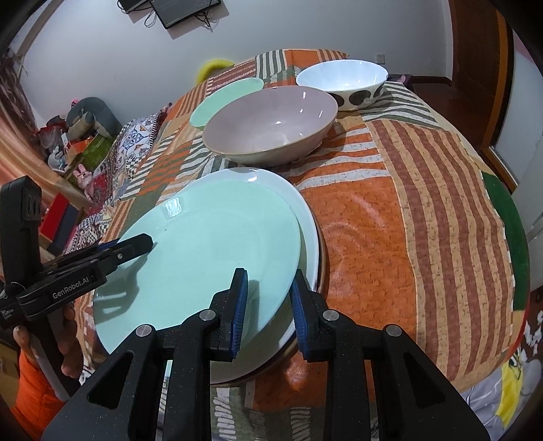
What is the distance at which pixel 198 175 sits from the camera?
0.872ft

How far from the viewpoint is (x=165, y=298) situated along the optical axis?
0.140 metres

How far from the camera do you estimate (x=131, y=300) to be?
0.133 m

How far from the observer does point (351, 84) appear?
0.908ft

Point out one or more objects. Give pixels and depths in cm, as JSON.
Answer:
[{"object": "white plate", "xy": [307, 221], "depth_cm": 14.0}]

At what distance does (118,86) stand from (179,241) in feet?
5.664

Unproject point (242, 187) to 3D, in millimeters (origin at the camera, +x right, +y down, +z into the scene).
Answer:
(-20, -32, 173)

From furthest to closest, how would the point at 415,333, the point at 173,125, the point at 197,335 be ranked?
the point at 173,125 → the point at 415,333 → the point at 197,335

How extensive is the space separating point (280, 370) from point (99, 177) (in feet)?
3.488

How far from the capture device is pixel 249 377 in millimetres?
102

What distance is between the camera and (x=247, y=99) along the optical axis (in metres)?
0.257

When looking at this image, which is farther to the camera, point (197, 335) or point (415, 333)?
point (415, 333)

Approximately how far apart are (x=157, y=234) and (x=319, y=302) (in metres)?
0.165

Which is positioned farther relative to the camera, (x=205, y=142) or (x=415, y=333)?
(x=205, y=142)

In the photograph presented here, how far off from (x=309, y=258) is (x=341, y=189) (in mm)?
77

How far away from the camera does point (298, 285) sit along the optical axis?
0.331ft

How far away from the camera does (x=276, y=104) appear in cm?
25.4

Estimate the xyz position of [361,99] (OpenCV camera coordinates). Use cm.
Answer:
(12.7, -16.7, 22.0)
